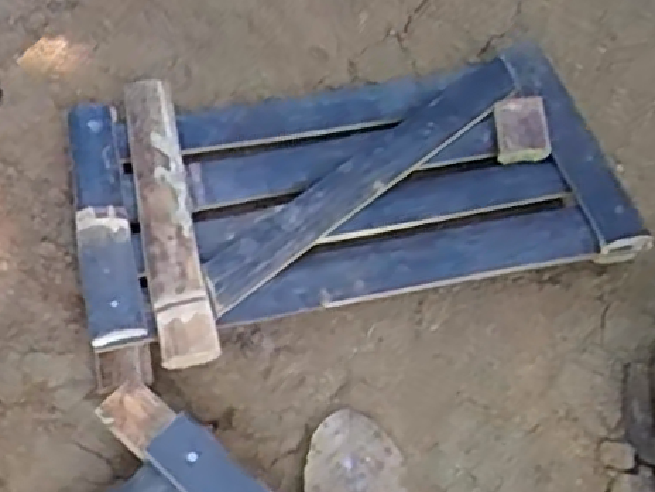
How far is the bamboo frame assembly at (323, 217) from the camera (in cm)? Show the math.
Edges: (78, 276), (598, 143)
Real size: about 36.6 cm
Apparent size = sqrt((598 - 78)^2 + (276 - 143)^2) = 537 px
Focal length: about 860 px
Distance from the camera = focal length * real size / apparent size = 860 * 36.6 / 537 = 58.6 cm
